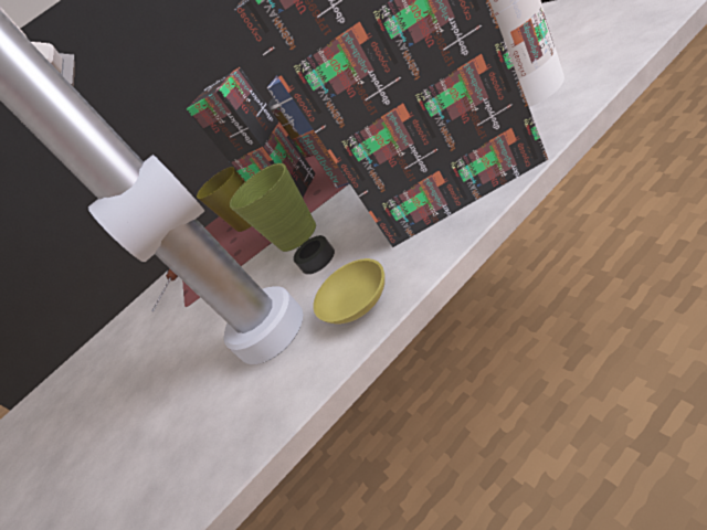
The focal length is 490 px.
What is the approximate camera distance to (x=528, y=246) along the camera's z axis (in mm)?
1539

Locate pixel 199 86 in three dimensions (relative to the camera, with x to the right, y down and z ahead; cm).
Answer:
(-34.7, -40.2, 110.0)

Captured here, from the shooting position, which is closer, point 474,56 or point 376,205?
point 474,56

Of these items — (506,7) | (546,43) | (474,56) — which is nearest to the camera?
(474,56)

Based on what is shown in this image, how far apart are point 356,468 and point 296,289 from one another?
87.6cm

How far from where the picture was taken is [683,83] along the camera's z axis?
1.700 metres

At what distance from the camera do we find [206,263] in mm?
465

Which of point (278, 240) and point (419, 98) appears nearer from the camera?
point (419, 98)

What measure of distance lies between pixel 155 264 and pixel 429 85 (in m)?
0.902

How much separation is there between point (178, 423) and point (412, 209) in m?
0.342

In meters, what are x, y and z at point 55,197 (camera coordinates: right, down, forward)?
(-0.620, -0.141, 1.015)

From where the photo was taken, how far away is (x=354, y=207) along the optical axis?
663mm

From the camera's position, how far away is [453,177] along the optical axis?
0.505 meters

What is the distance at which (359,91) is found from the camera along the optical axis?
44.5cm

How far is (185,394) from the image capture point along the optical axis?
1.835 feet

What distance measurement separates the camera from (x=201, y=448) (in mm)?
477

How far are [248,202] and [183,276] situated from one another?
0.231 meters
